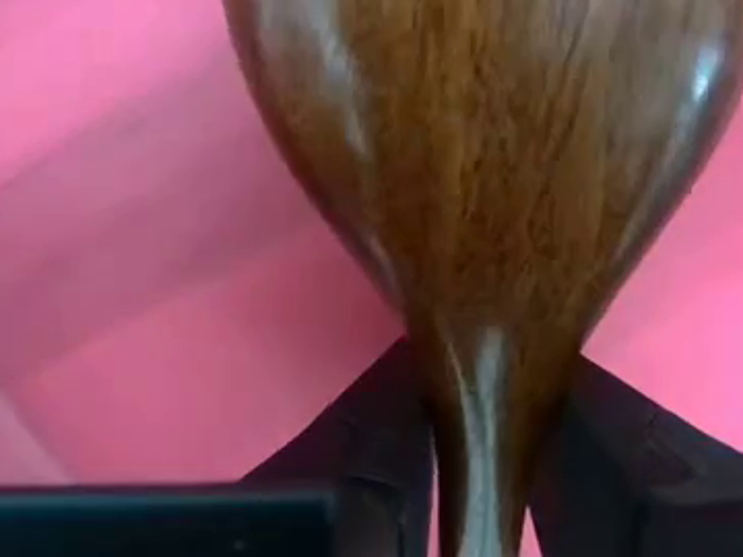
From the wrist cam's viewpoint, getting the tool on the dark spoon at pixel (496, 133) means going up.
